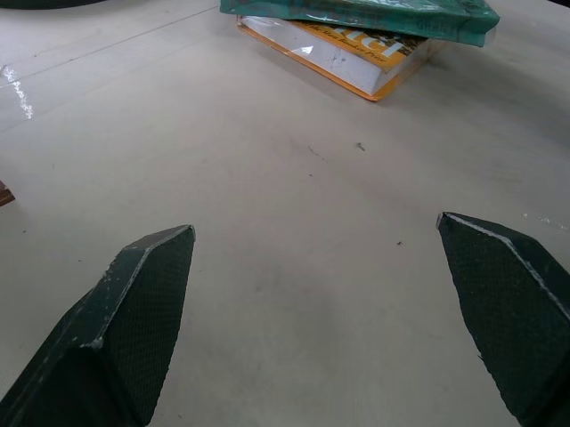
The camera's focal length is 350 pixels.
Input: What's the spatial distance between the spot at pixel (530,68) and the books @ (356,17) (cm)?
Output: 22.5 centimeters
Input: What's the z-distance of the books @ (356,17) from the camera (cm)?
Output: 28.8 centimeters
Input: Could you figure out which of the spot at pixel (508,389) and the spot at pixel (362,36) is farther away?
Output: the spot at pixel (362,36)
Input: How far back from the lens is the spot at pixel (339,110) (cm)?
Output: 27.3 centimeters
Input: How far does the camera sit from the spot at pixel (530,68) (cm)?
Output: 37.6 centimeters
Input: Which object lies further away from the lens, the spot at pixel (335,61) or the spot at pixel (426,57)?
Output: the spot at pixel (426,57)
